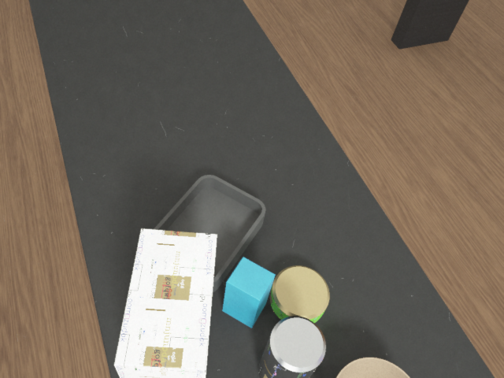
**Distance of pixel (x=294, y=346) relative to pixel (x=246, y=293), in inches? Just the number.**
3.7

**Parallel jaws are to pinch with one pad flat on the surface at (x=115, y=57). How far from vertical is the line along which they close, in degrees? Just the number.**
0

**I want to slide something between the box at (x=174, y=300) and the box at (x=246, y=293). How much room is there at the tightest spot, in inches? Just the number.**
0.7

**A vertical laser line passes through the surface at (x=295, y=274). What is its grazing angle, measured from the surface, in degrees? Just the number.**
90

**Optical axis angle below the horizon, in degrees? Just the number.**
53

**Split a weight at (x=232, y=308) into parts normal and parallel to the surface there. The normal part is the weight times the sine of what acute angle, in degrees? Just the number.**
0

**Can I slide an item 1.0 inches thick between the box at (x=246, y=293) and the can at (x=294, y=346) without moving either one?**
yep

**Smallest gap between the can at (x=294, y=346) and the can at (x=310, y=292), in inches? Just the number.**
1.3

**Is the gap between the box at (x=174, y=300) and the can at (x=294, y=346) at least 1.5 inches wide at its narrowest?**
yep

